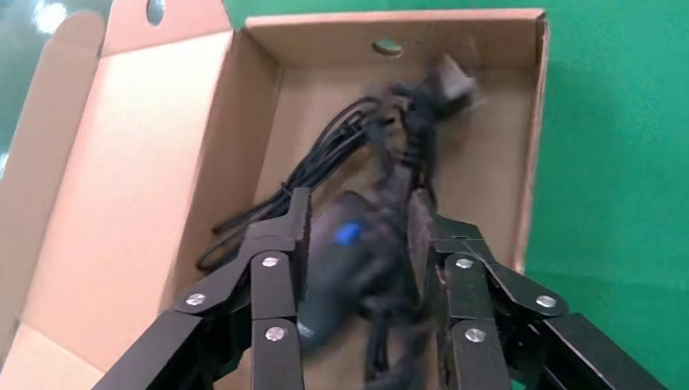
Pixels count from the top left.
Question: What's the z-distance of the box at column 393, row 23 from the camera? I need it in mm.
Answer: Roughly 257 mm.

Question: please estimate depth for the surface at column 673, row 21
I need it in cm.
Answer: Roughly 24.8 cm.

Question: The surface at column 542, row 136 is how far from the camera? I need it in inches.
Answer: Roughly 10.1 in.

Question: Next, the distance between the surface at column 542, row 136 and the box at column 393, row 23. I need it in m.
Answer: Roughly 0.104 m.

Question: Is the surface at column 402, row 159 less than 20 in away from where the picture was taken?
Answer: Yes.

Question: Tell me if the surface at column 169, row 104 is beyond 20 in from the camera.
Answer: No.

